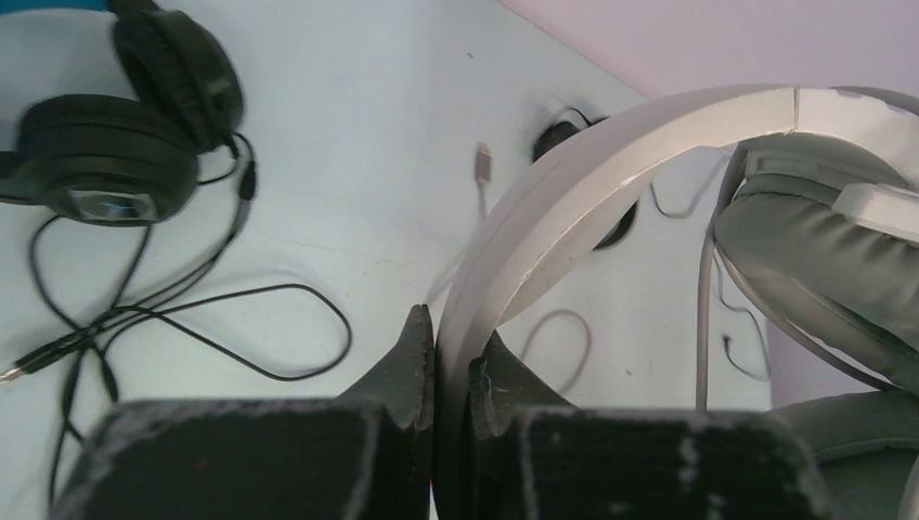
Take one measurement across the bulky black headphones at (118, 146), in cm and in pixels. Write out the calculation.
Actual span ≈ 15.5 cm
Opposite edges: (67, 216), (205, 30)
Span in pixels = √((205 - 67)² + (216 - 30)²) = 232 px
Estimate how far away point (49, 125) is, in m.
0.268
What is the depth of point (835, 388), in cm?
75.4
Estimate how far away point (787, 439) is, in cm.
3.3
